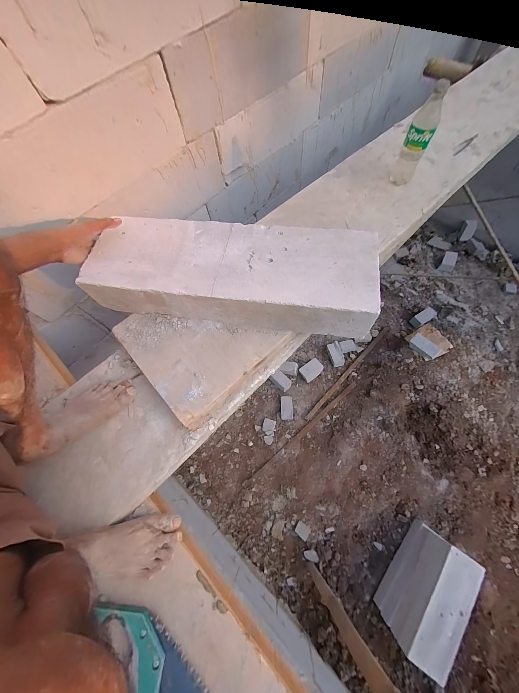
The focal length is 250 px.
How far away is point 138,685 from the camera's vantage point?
37.4 cm

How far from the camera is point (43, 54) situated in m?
0.513

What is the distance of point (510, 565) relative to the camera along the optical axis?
166.5cm

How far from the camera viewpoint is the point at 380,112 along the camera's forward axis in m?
1.817

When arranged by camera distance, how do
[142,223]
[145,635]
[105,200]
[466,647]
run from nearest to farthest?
1. [145,635]
2. [142,223]
3. [105,200]
4. [466,647]

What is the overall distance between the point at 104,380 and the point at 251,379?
0.343 m

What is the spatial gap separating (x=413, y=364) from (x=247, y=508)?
177.0cm

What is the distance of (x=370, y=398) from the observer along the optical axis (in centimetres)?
205.2

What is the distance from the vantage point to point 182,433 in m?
0.509

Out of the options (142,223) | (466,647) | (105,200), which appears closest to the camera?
(142,223)

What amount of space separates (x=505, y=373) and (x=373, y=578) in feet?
5.827

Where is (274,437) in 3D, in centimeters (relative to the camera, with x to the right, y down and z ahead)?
(12.6, 77.7, 214.5)

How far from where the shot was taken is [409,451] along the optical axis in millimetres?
1888

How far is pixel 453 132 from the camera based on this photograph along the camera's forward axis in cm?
85.7

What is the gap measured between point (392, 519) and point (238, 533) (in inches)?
45.15

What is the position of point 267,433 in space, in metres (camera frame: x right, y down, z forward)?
(0.066, 0.753, 2.167)

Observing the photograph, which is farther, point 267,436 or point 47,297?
point 267,436

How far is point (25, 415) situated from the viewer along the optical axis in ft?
1.232

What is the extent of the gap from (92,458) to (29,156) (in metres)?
0.698

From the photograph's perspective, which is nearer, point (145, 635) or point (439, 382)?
point (145, 635)

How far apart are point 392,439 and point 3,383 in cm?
220.2

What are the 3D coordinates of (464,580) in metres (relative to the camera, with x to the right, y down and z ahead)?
(1.137, 1.298, 1.385)

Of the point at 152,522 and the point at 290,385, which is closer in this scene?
the point at 152,522
